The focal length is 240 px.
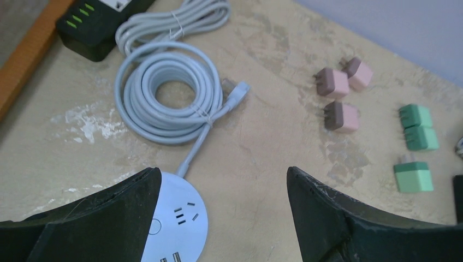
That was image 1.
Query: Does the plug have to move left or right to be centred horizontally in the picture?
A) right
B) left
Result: A
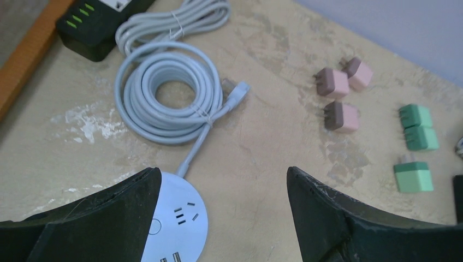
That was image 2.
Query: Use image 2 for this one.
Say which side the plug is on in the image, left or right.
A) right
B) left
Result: B
